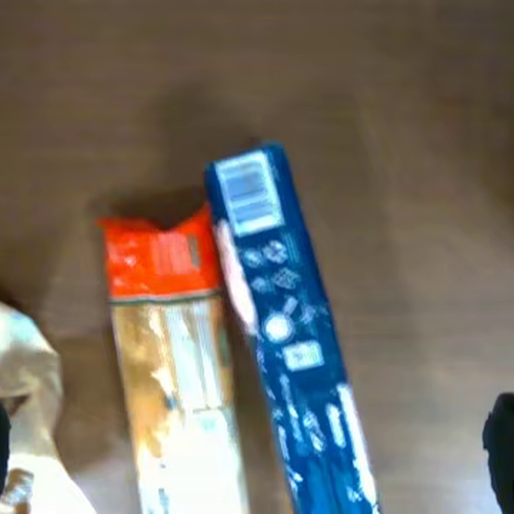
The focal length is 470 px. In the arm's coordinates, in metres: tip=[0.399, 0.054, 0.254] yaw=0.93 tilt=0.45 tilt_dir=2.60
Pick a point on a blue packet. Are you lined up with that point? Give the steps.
Blue packet: at (276, 286)
Spot straight below the gripper: (274, 310)
Gap right in the image: about 0.001 m
Gap up in the image: about 0.016 m
Image right, in the arm's axes = (cos(yaw), sin(yaw)) = (cos(0.93), sin(0.93)) = (0.598, 0.802)
Image up, in the arm's axes = (-sin(yaw), cos(yaw)) = (-0.802, 0.598)
Move = gap right * image right + gap up * image up = 0.001 * (0.598, 0.802) + 0.016 * (-0.802, 0.598) = (-0.012, 0.010) m
Goal = tip + move = (0.399, 0.054) + (-0.012, 0.010) = (0.387, 0.064) m
Length of the move = sqrt((-0.012)^2 + 0.010^2) = 0.016 m
Lined up (within 0.02 m)? 0.016 < 0.02, so yes
